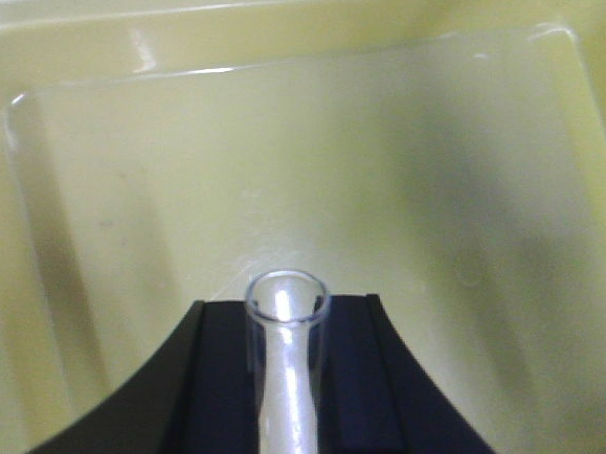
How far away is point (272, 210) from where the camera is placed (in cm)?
21.1

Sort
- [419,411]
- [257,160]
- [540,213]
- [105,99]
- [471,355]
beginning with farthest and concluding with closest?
[540,213]
[471,355]
[257,160]
[105,99]
[419,411]

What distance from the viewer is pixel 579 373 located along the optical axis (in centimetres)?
26.6

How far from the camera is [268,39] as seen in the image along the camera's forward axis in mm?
203

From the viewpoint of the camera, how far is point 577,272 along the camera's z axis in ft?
0.901

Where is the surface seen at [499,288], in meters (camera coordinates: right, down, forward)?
(0.094, 0.029, 0.253)

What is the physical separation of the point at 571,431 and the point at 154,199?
0.736 ft

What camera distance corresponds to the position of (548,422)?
0.835ft

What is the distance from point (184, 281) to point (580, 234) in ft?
0.683

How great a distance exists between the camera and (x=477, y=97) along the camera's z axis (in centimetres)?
26.2

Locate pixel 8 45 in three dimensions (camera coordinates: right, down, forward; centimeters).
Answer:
(-9.0, -5.6, 15.4)

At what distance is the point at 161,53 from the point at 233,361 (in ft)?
0.441

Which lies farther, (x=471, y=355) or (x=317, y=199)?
(x=471, y=355)

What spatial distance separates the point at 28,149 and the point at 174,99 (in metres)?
0.055

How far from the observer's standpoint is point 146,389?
78 millimetres

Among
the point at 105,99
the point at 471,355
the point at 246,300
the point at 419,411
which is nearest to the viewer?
the point at 419,411

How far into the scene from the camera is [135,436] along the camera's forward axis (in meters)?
0.066

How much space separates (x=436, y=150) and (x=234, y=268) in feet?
0.375

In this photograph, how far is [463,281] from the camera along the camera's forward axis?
0.245 metres

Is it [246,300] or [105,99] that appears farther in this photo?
[105,99]

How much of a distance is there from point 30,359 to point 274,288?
3.13 inches

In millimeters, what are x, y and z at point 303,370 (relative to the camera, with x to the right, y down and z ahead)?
(0, 31, 112)

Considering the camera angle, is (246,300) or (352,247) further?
(352,247)
